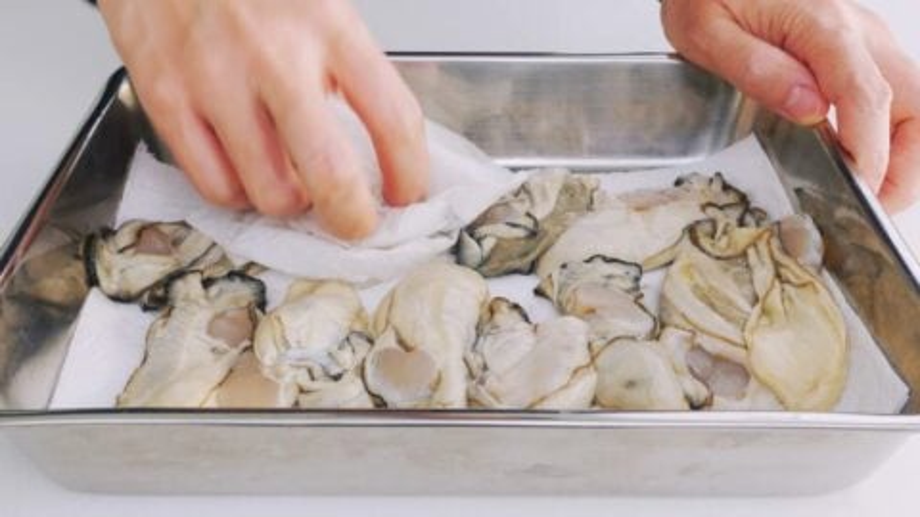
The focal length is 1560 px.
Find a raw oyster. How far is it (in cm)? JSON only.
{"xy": [639, 223], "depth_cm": 51.1}
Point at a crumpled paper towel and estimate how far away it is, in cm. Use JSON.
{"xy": [307, 236], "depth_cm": 49.2}
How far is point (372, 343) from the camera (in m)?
0.47
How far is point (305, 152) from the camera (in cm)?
44.0
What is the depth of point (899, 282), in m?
0.46
